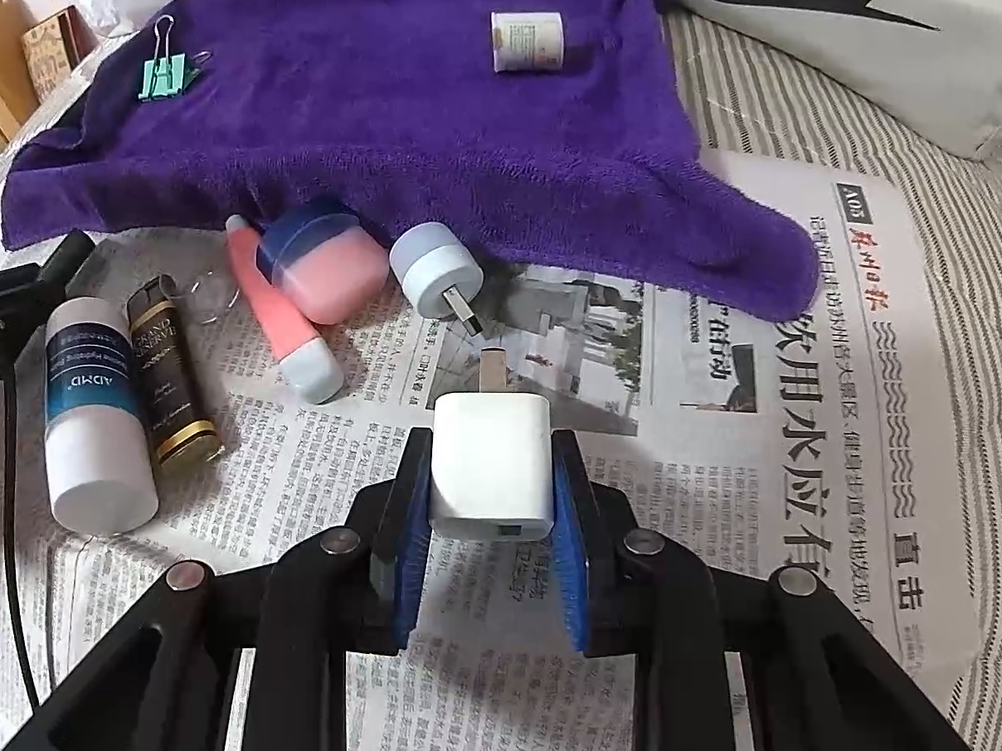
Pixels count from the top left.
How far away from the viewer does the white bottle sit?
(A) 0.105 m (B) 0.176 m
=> (A)
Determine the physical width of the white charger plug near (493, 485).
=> 0.025 m
